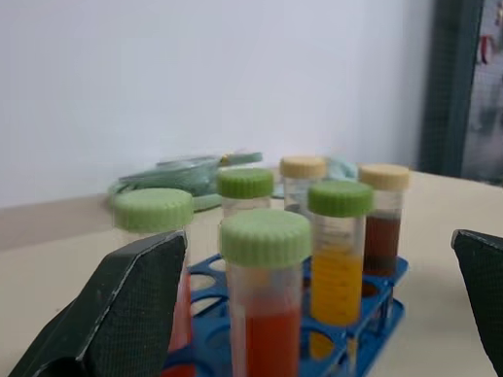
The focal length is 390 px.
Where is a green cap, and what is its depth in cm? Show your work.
Location: (268, 238)
Endpoints: (220, 238), (309, 238)
Size in pixels = 309 - 220 = 89 px
Actual size ~ 3.3 cm
Depth = focal length * actual size / size in pixels = 390 * 3.3 / 89 = 14.5 cm
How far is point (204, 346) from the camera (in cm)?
18.7
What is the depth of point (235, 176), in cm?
21.9
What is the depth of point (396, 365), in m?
0.24
